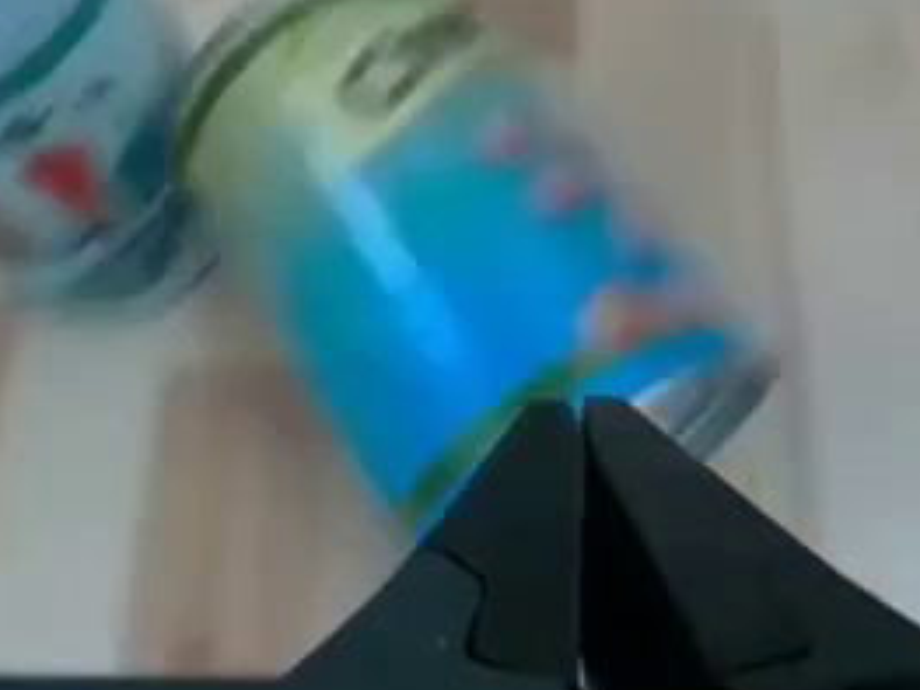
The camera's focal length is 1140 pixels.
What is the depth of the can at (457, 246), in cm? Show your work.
Real size ≈ 6.2 cm
Endpoints: (304, 369), (585, 144)
Size in the image = √((585 − 304)² + (369 − 144)²) = 360 px
Depth = focal length × real size ÷ size in the image = 1140 × 6.2 ÷ 360 = 19.6 cm
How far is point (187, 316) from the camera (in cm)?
25.0
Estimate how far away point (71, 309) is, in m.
0.248
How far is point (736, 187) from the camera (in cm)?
24.7
